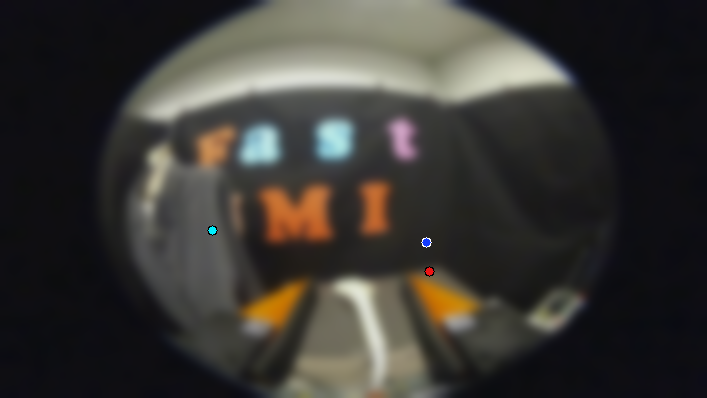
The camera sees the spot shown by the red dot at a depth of 0.530 meters.
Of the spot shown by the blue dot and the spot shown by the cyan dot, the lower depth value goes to the spot shown by the cyan dot.
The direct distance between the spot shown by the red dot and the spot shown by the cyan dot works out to 0.612 meters.
